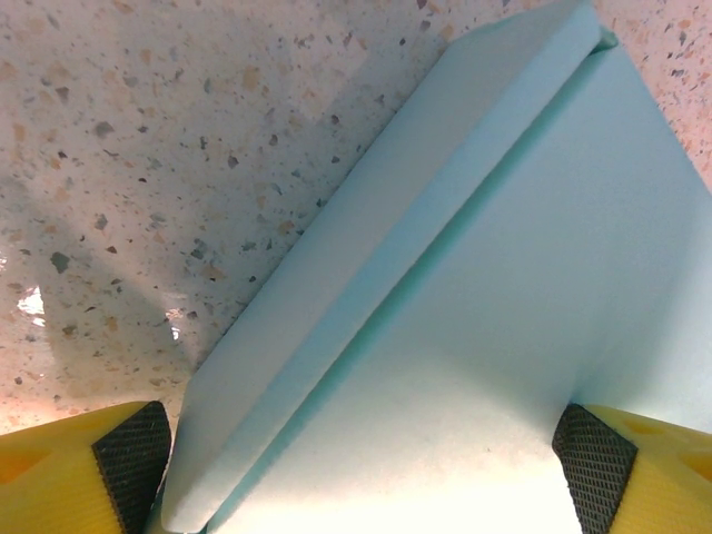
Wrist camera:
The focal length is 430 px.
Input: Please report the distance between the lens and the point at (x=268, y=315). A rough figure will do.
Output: Depth: 9 centimetres.
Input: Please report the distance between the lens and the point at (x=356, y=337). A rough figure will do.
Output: Depth: 7 centimetres.
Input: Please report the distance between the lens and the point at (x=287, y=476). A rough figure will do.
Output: Depth: 8 centimetres.
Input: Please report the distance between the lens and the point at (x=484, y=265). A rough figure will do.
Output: Depth: 7 centimetres.
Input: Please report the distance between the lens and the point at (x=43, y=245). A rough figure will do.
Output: Depth: 9 centimetres.
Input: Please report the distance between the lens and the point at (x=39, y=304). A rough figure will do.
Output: Depth: 9 centimetres.
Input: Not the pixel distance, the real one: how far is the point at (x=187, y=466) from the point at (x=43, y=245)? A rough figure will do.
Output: About 5 centimetres, straight-line.
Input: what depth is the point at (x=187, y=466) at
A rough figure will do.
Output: About 8 centimetres from the camera.
